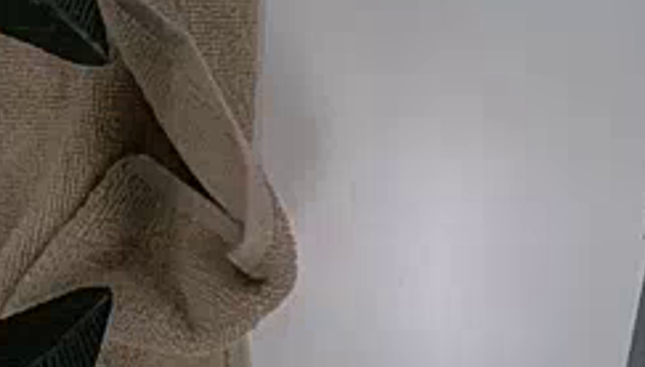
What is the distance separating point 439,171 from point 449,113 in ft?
0.10

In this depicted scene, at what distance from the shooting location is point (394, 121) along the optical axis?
292mm

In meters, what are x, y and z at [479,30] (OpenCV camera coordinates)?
(0.082, -0.080, 0.300)

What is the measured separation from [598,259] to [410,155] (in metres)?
0.16

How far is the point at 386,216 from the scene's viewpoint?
0.990 feet

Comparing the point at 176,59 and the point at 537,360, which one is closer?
the point at 176,59

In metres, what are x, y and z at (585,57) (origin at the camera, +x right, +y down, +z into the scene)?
(0.152, -0.073, 0.331)

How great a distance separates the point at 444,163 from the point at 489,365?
0.13 m

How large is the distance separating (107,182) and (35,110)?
1.51 inches

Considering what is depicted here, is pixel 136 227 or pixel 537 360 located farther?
pixel 537 360

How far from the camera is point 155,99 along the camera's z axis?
230mm

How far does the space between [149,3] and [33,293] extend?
124mm

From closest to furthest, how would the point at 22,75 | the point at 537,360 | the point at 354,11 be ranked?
the point at 22,75 < the point at 354,11 < the point at 537,360

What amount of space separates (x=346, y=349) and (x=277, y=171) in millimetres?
106

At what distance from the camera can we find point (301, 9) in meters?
0.26

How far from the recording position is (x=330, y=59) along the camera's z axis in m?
0.27

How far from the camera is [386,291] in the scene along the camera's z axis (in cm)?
31.2

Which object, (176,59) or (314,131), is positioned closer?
(176,59)

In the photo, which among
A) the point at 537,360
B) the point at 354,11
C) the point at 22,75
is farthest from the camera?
the point at 537,360

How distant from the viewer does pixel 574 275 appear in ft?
1.19

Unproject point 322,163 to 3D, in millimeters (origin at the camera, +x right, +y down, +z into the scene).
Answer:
(0, -10, 282)

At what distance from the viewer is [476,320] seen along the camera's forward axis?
0.34 meters

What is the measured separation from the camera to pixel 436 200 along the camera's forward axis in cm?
31.2
